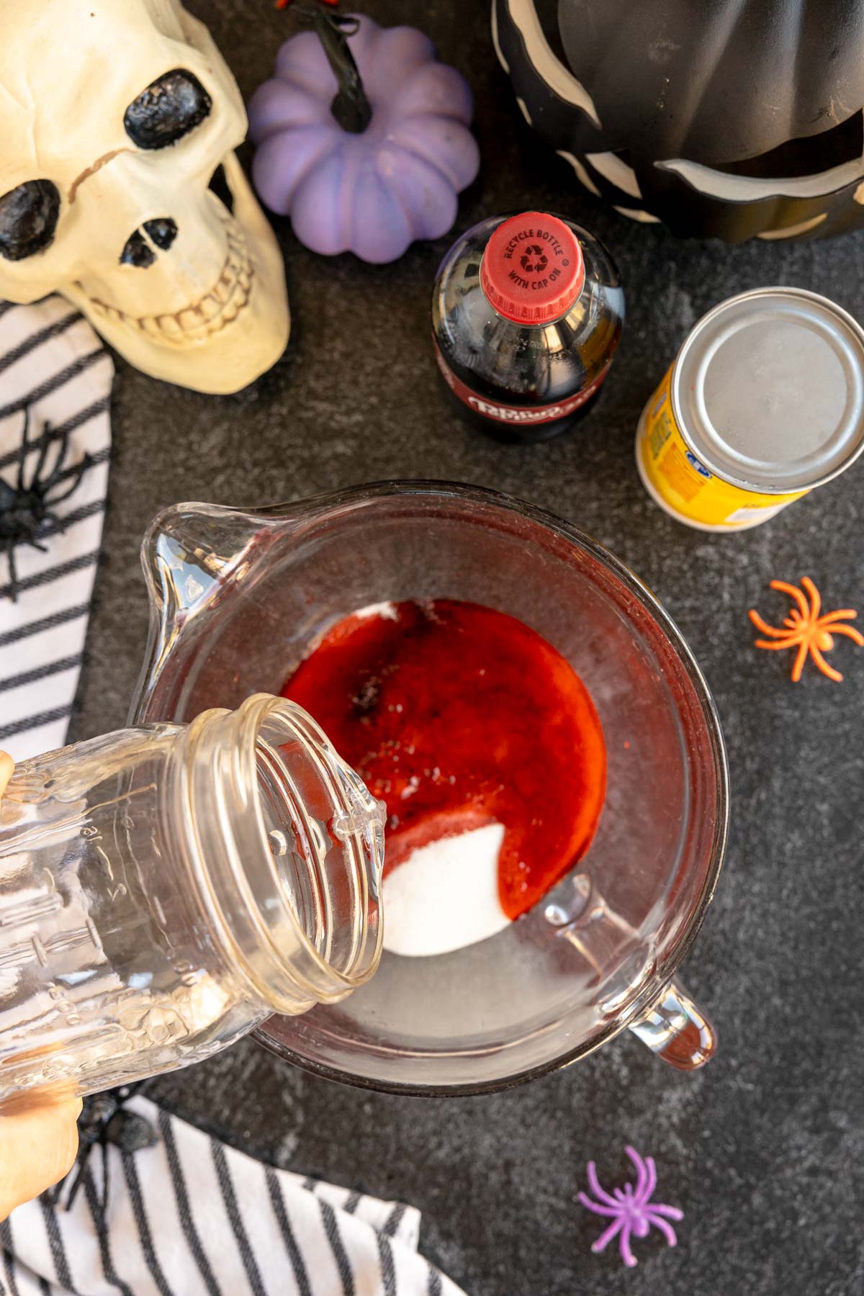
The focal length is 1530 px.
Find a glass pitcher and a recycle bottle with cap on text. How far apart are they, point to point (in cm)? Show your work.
Glass pitcher: at (646, 731), depth ~ 56.6 cm
Recycle bottle with cap on text: at (526, 323), depth ~ 49.3 cm
Gap across the image ~ 14.4 cm
Depth gap = 56.6 - 49.3 = 7.3 cm
Straight-line distance = sqrt(gap across the image**2 + depth gap**2) = sqrt(14.4**2 + 7.3**2) = 16.1 cm
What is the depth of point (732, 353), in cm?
54.4
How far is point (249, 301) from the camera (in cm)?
57.5
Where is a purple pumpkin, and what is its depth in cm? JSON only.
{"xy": [368, 160], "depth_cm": 58.3}
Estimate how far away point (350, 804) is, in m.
0.51
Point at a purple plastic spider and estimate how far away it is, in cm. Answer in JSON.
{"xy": [630, 1208], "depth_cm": 60.7}
